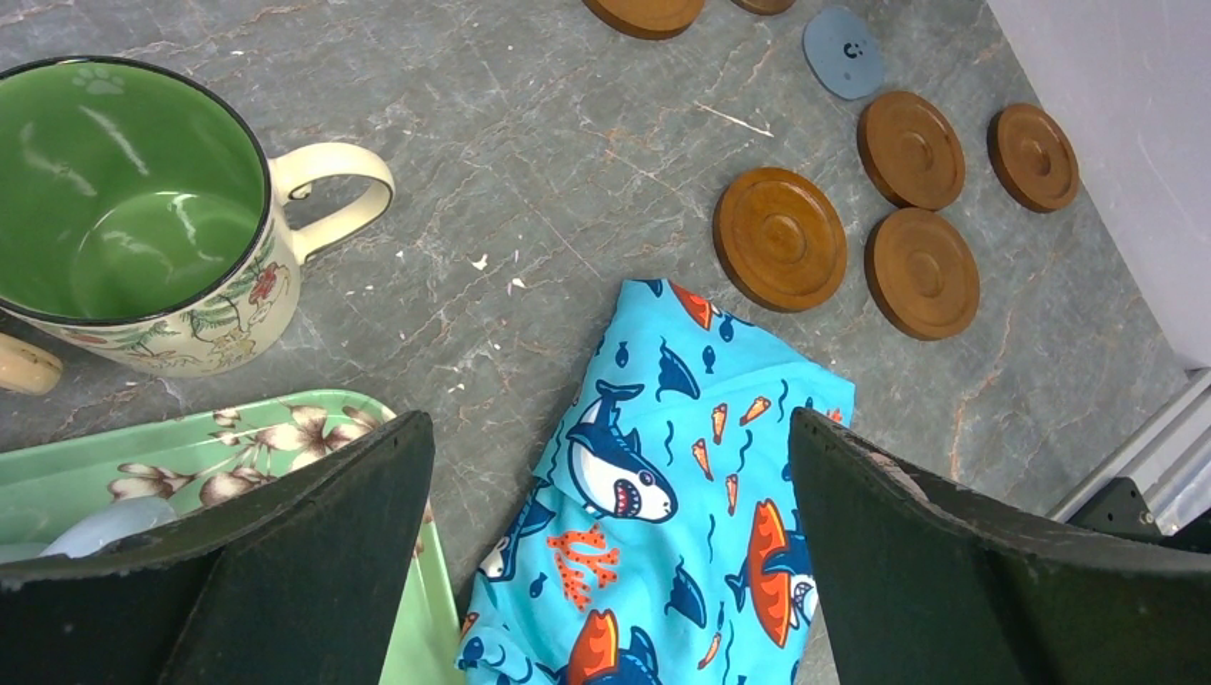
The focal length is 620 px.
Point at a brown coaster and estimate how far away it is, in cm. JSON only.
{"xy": [780, 234], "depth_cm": 44.8}
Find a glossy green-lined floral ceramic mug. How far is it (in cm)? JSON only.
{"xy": [153, 253], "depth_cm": 30.2}
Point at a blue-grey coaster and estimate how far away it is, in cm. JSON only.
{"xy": [843, 56], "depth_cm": 52.3}
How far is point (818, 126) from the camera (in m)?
0.497
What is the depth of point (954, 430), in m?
0.478
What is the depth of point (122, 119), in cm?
24.1
